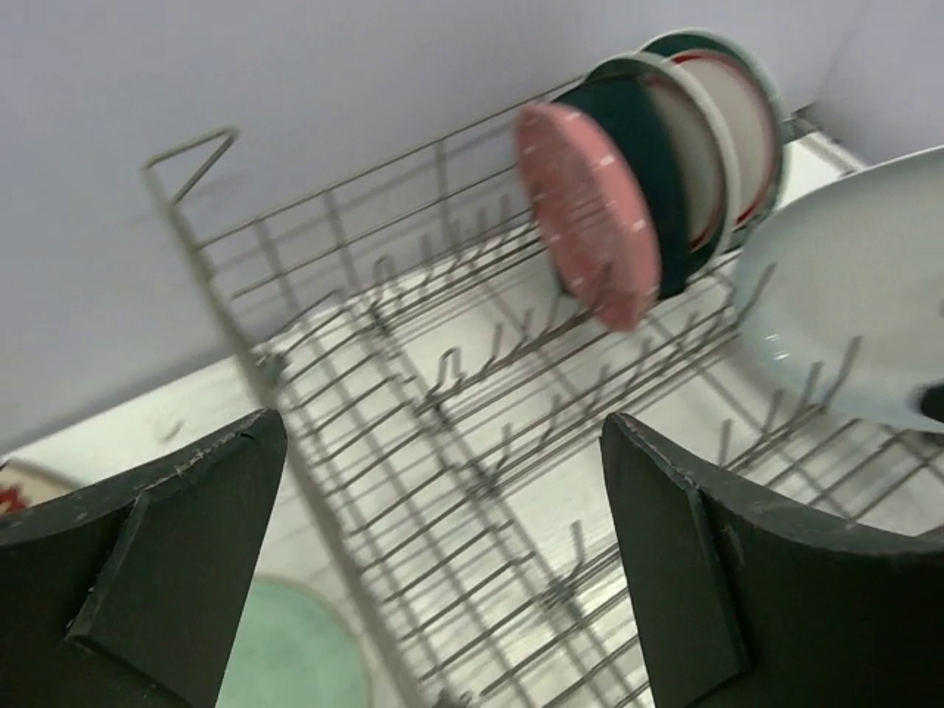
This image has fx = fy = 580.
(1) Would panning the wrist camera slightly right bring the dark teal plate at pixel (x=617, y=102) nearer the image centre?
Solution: Yes.
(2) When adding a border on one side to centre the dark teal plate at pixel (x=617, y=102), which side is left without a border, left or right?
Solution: Left.
